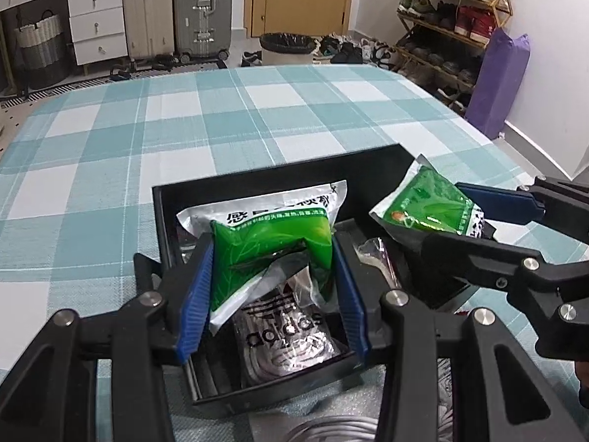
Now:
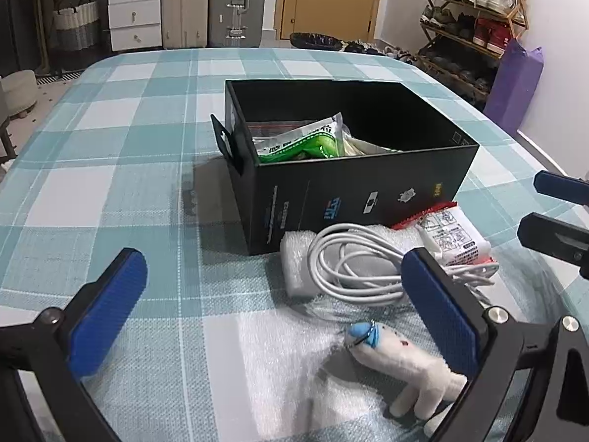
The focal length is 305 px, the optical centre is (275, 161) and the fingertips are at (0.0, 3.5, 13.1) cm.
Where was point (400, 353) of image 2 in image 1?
out of view
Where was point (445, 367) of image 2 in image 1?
out of view
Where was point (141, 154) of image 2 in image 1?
[77, 263]
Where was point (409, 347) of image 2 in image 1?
out of view
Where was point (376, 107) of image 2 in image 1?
[365, 178]
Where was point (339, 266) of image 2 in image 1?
out of view
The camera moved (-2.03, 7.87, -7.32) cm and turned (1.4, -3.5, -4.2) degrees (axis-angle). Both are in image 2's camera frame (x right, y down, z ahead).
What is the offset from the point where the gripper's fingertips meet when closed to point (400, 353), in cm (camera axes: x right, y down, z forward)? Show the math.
Same point in image 1: out of view, so can't triangulate
Depth by eye ≈ 11.5 cm
Right of the camera ≈ 5.9 cm
Down from the camera ≈ 9.1 cm
Offset = (right, down, depth) - fingertips = (5.9, 9.1, 11.5) - (0.0, 3.5, 13.1) = (5.9, 5.6, -1.6) cm
Between the fingers? no
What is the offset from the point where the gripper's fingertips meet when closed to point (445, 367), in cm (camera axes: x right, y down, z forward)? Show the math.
Same point in image 1: out of view, so can't triangulate
Depth by eye ≈ 10.3 cm
Right of the camera ≈ 8.1 cm
Down from the camera ≈ 9.8 cm
Offset = (right, down, depth) - fingertips = (8.1, 9.8, 10.3) - (0.0, 3.5, 13.1) = (8.1, 6.3, -2.8) cm
Between the fingers? no
